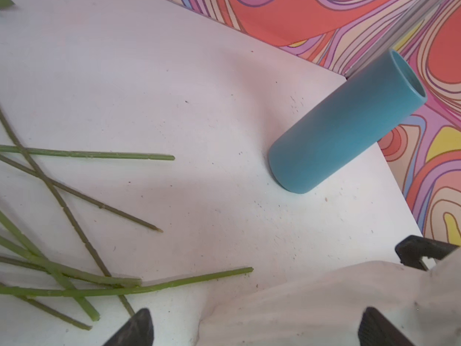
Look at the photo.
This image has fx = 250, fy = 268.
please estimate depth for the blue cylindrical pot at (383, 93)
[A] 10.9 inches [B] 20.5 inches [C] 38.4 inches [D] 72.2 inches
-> A
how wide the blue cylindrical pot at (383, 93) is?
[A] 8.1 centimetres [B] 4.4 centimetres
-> A
